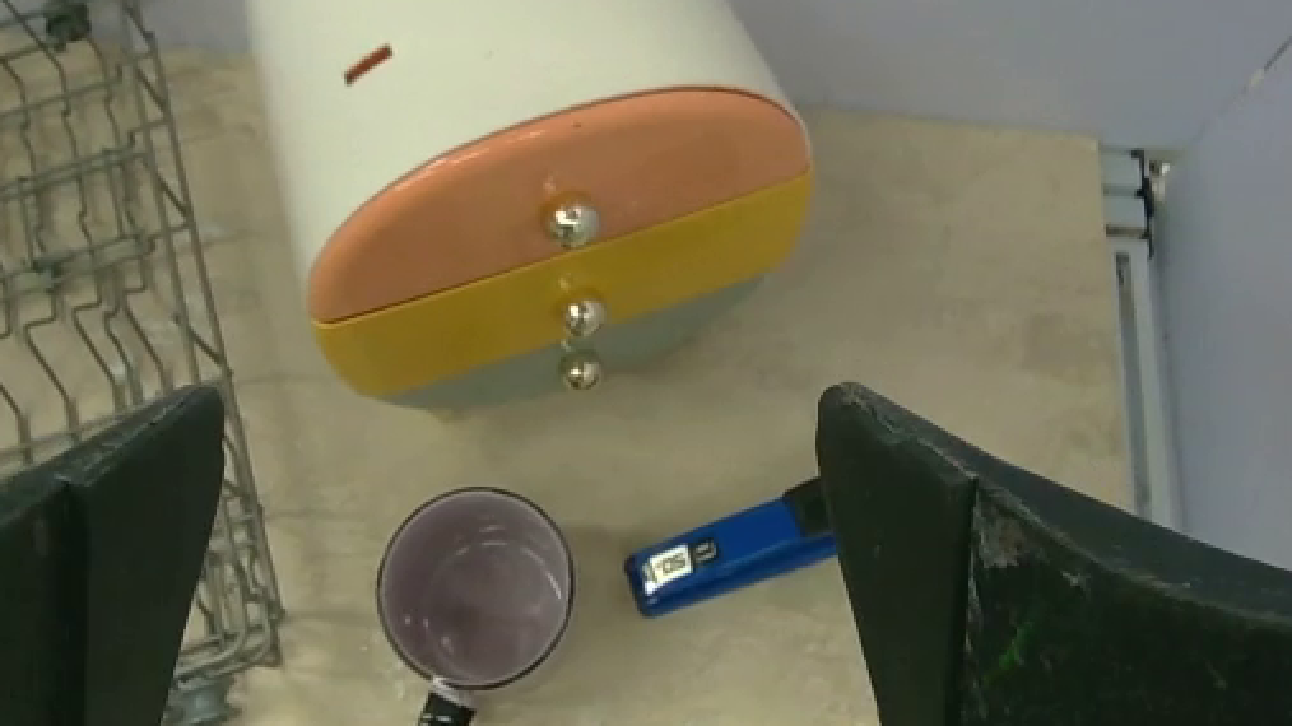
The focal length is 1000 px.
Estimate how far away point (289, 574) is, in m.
0.54
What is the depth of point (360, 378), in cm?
45.6
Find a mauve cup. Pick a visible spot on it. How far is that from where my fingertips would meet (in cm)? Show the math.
Where the fingertips would meet: pixel (518, 402), depth ≈ 15.0 cm
Mauve cup: pixel (475, 589), depth ≈ 50.2 cm
Forward = object depth - fingertip depth = 50.2 - 15.0 = 35.2 cm
Right of the fingertips ≈ -2.5 cm
Down from the fingertips ≈ 13.1 cm
Total distance = sqrt(forward^2 + right^2 + down^2) = sqrt(35.2^2 + (-2.5)^2 + 13.1^2) = 37.6 cm
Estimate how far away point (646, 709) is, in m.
0.50
